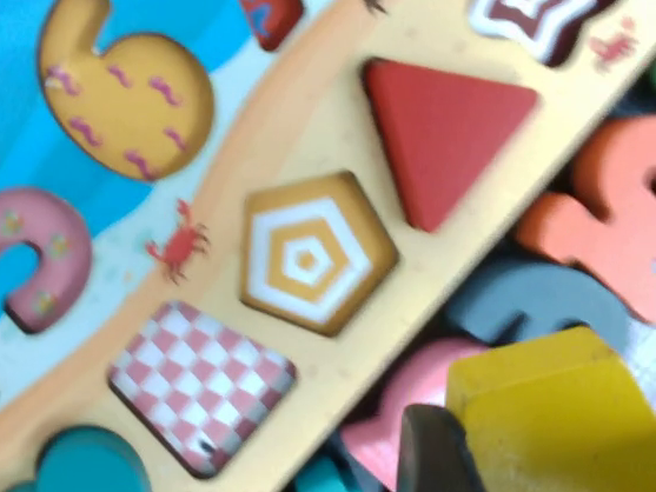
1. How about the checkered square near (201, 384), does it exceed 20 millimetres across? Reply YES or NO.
YES
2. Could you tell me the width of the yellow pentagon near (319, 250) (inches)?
Approx. 1.4 inches
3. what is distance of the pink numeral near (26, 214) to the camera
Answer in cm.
Approx. 14.9 centimetres
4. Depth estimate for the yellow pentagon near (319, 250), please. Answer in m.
Approx. 0.157 metres
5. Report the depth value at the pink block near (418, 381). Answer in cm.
Approx. 16.5 centimetres
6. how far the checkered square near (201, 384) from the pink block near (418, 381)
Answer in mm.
Approx. 50 millimetres
